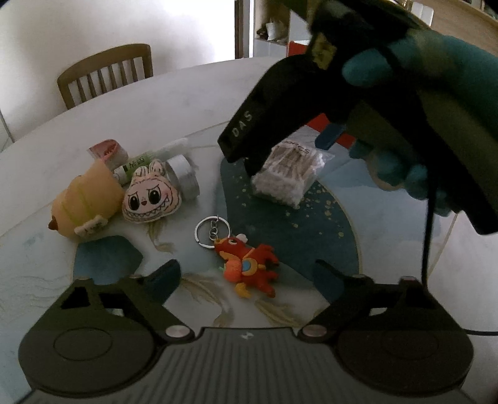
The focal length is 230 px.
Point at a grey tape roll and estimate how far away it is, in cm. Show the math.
Pixel: (180, 173)
Opposite edges: (172, 157), (193, 198)
Size in pixels = √((193 − 172)² + (198 − 157)²) = 46 px
True size ≈ 3.9 cm
Depth = focal length × true size / size in pixels = 230 × 3.9 / 46 = 19.5 cm
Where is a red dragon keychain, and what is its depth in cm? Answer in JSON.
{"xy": [246, 269], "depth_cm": 15.5}
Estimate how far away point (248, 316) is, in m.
0.145
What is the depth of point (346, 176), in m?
0.228
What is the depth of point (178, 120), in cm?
29.5
